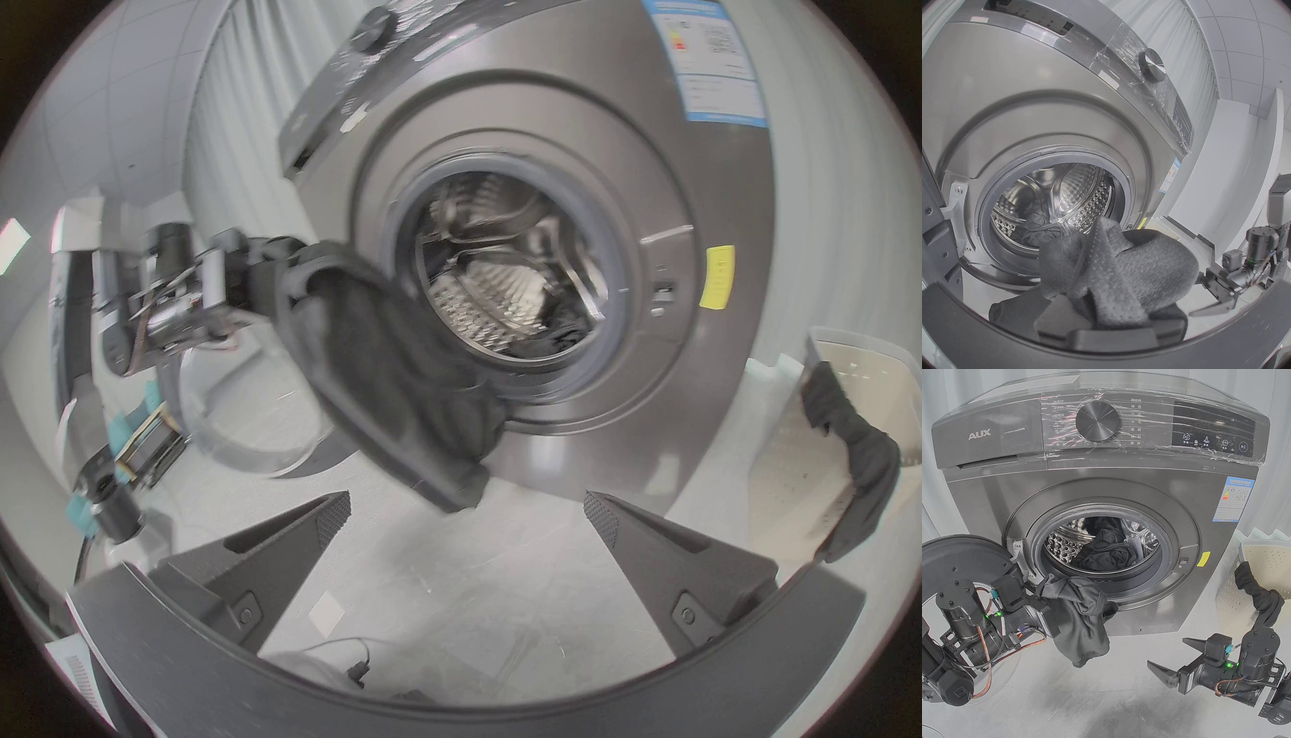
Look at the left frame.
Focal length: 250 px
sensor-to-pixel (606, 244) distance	0.183 m.
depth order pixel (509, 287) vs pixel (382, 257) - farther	Pixel (509, 287).
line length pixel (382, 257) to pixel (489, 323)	0.384 m.
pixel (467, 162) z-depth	0.195 m.
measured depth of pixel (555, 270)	0.492 m.
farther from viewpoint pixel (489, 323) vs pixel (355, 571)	Pixel (489, 323).
